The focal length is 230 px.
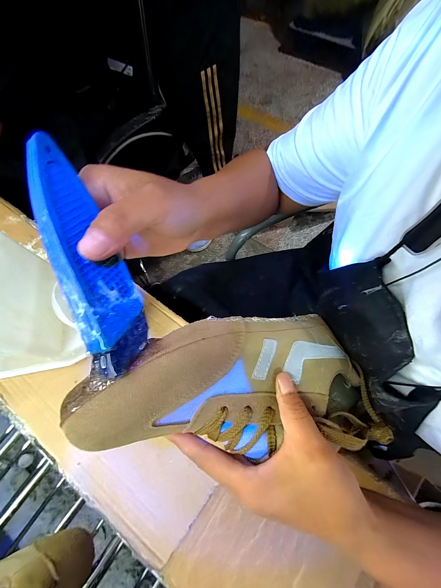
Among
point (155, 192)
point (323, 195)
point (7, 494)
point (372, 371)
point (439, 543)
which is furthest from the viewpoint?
point (7, 494)

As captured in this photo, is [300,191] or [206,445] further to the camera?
[300,191]

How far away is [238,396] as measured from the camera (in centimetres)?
16.7

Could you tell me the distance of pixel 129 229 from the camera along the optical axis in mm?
135

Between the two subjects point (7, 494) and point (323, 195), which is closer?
point (323, 195)

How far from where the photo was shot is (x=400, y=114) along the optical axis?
0.184 m

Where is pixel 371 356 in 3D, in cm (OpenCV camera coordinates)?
(16.8, 7.0, 25.2)

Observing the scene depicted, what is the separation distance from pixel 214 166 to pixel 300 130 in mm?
782

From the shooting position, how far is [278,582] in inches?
10.15

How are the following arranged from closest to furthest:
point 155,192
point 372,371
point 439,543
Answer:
point 155,192 → point 439,543 → point 372,371

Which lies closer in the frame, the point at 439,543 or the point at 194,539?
the point at 439,543

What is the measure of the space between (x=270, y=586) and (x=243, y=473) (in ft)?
0.724

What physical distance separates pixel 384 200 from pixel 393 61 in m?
0.102

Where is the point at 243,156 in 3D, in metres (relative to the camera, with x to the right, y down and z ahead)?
(0.031, -0.190, 0.313)

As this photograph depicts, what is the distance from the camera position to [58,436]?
1.003ft

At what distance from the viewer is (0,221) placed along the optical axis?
44.0 centimetres

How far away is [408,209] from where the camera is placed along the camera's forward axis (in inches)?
7.93

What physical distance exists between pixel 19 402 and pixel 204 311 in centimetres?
34.3

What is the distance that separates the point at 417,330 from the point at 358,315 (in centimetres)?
5.3

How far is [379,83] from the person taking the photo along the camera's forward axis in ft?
0.614

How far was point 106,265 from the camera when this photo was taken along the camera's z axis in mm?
135

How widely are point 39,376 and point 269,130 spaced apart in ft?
6.917

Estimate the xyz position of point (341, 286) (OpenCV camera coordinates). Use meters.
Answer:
(0.142, -0.008, 0.266)
